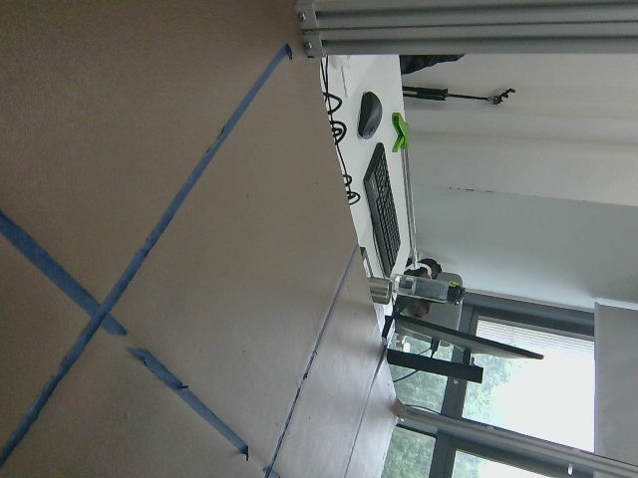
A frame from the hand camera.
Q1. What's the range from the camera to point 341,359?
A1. Depth: 85.3cm.

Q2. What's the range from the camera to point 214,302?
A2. Depth: 45.2cm.

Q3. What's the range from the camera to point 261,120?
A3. Depth: 48.5cm.

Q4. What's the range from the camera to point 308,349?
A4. Depth: 69.5cm.

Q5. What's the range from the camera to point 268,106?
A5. Depth: 49.4cm.

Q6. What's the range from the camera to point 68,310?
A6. Depth: 30.0cm.

